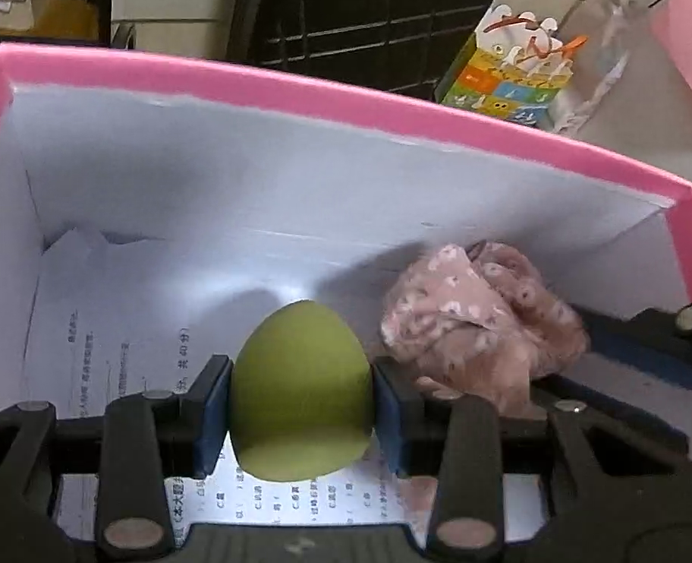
Can you tell me which is farther away, the spot at pixel 274,327 or the spot at pixel 149,317?
the spot at pixel 149,317
When you look at this photo, can you tell me which of the two, the spot at pixel 165,271 or the spot at pixel 243,367, is positioned farther away from the camera that took it?
the spot at pixel 165,271
How distant is the spot at pixel 165,271 from the spot at pixel 243,367?
6.6 centimetres
the depth at the spot at pixel 361,188?
15.5 centimetres
What depth does the camera see the spot at pixel 84,376 at?
17.6 centimetres
Give an estimate of the distance between the spot at pixel 282,497 and the spot at pixel 149,317.
7.8 centimetres
